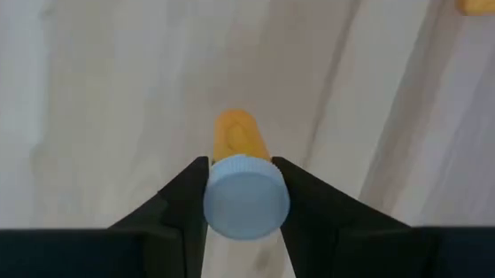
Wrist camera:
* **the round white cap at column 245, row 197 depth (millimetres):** 81
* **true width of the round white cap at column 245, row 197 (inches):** 0.9
